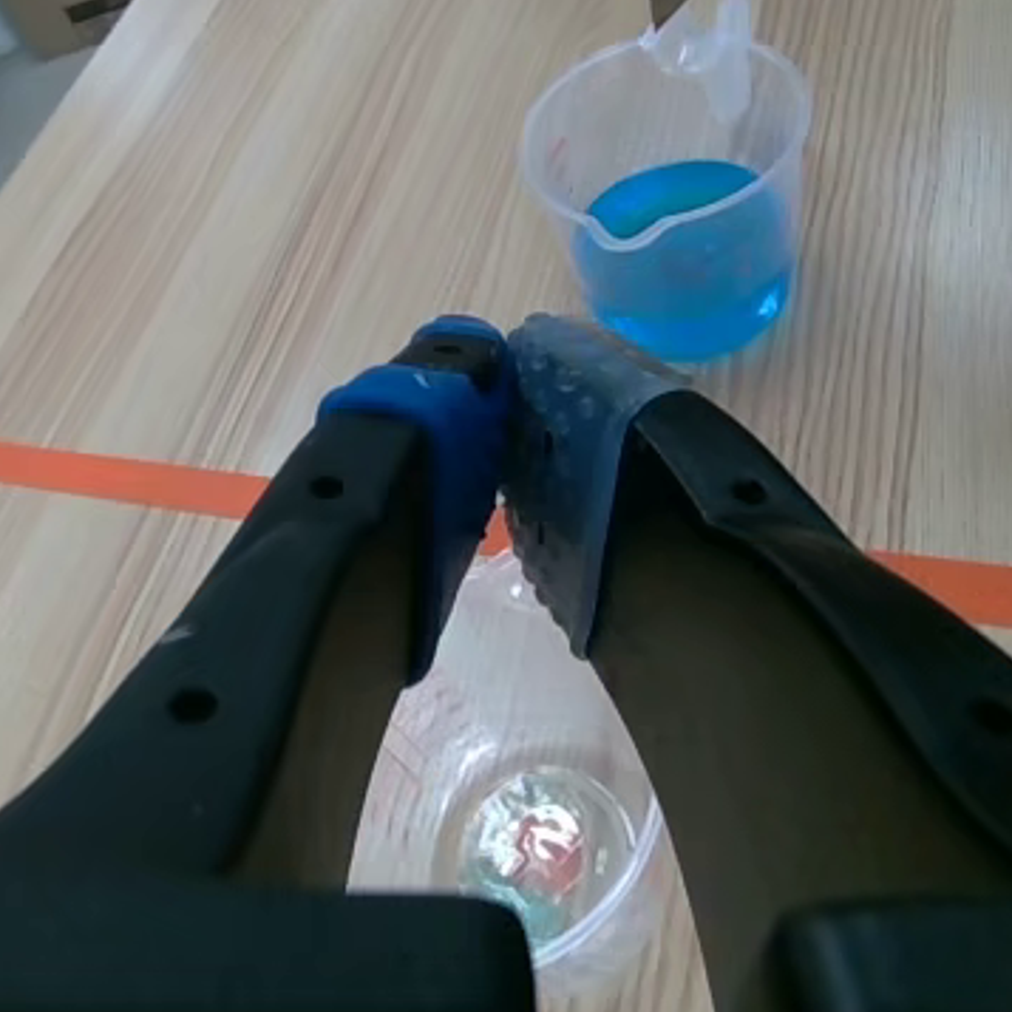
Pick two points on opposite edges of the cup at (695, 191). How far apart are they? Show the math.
Real size ~ 11.2 cm
Edge pixels: (623, 43), (764, 331)
Size in the image = sqrt((764 - 623)**2 + (331 - 43)**2) = 321 px
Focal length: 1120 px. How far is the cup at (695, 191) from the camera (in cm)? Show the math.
Distance from the camera = focal length * real size / size in the image = 1120 * 11.2 / 321 = 39.1 cm
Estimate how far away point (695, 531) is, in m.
0.088
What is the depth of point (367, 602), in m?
0.087
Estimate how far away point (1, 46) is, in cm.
236.1
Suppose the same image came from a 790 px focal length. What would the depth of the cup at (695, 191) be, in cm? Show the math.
Distance from the camera = focal length * real size / size in the image = 790 * 11.2 / 321 = 27.6 cm
